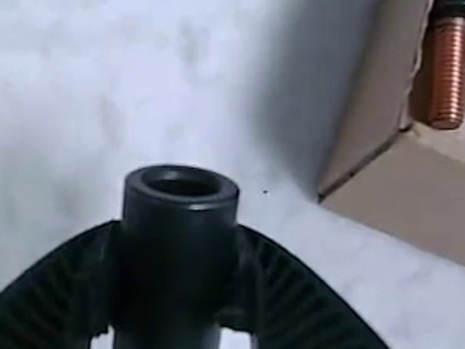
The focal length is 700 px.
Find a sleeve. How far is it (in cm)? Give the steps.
Pixel: (173, 280)
Edge pixels: (113, 280), (235, 286)
Size in the image = √((235 − 113)² + (286 − 280)²) = 122 px
True size ≈ 2.1 cm
Distance from the camera = focal length × true size / size in the image = 700 × 2.1 / 122 = 12.0 cm
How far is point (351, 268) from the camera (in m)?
0.183
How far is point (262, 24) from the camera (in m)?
0.209
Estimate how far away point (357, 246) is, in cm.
18.6
